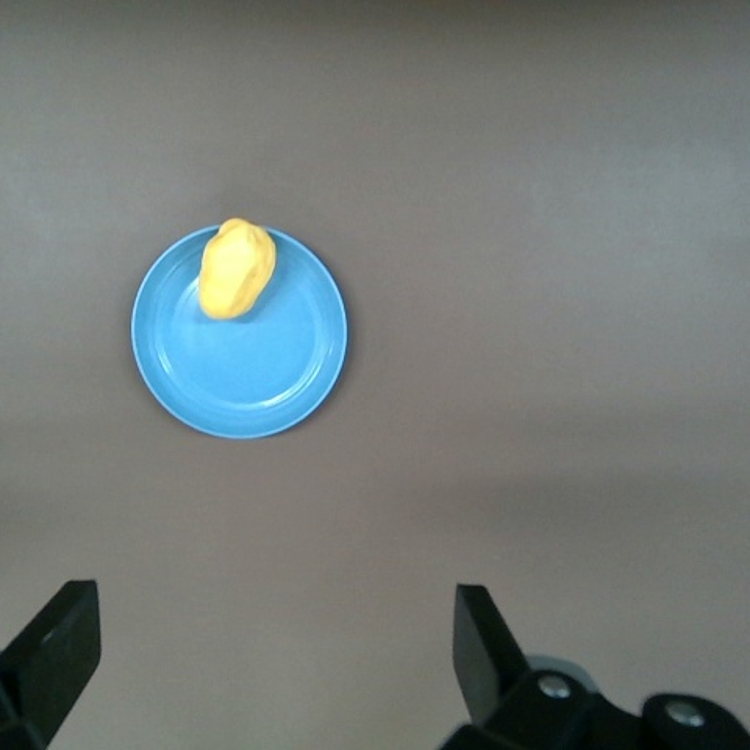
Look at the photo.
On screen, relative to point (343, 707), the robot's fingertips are higher.
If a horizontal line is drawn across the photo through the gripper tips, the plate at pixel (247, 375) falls above it.
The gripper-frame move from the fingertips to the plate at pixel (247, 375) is 0.057 m to the left, 0.013 m up and 0.422 m forward.
